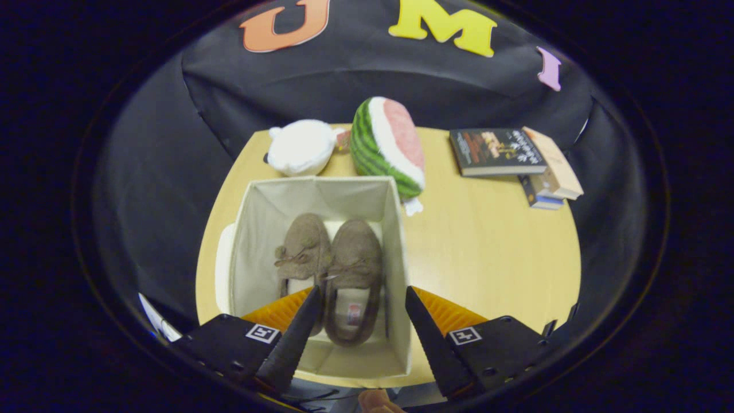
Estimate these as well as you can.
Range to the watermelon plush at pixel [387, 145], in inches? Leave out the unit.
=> 12.1
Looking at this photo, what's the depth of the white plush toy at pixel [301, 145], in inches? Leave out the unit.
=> 13.7
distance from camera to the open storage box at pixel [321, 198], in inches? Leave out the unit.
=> 10.3
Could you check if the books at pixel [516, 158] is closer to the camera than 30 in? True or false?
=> True.
